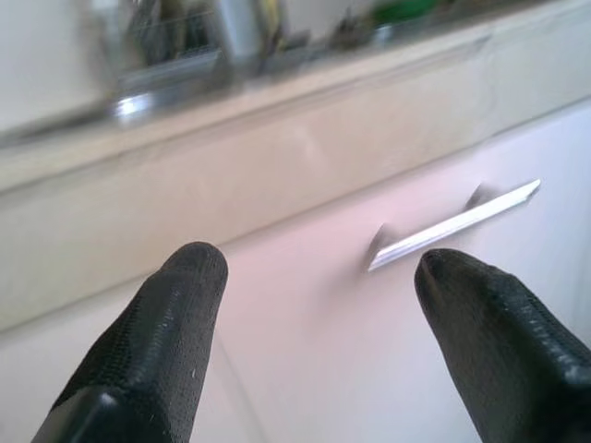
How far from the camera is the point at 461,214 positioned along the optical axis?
30.7 cm

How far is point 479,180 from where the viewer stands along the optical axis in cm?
30.1

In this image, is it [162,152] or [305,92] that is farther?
[305,92]

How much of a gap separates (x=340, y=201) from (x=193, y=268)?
18.4 centimetres

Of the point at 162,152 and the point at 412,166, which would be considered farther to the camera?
the point at 412,166

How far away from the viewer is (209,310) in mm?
86

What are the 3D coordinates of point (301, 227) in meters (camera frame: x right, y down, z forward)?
(0.004, 0.004, 0.254)

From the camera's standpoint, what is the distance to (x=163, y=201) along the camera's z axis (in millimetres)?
216

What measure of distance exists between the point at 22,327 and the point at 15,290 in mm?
25

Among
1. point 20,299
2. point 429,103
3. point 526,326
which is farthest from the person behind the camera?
point 429,103

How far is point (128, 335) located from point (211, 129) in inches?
7.44

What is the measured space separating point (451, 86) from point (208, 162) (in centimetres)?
17.4

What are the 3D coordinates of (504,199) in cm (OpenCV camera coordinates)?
(18.0, -1.9, 31.9)

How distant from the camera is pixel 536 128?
0.303 meters

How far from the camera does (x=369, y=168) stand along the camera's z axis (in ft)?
0.838

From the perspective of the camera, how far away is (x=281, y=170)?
0.767 feet

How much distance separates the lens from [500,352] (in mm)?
66

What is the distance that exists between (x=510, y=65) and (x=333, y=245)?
0.184 m

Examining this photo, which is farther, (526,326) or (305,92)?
(305,92)

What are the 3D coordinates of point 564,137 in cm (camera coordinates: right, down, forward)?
(23.3, -7.2, 32.0)

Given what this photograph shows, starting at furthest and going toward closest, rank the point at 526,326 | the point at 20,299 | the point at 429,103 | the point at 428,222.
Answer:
the point at 428,222
the point at 429,103
the point at 20,299
the point at 526,326

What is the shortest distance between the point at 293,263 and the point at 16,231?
0.534ft

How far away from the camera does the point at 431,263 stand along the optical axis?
0.311 ft
